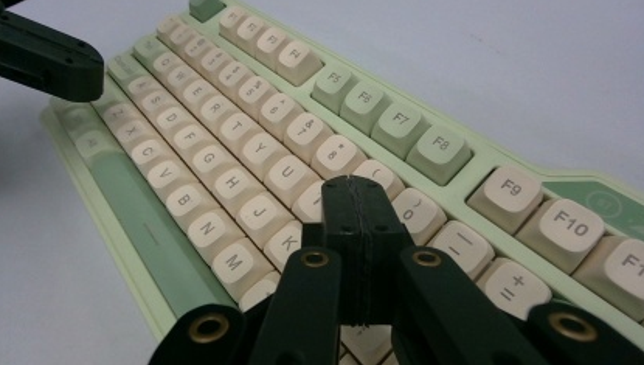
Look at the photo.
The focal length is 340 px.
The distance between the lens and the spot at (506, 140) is 6.5 inches.
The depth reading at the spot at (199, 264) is 5.0 inches.
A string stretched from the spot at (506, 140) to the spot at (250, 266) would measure 5.3 inches.
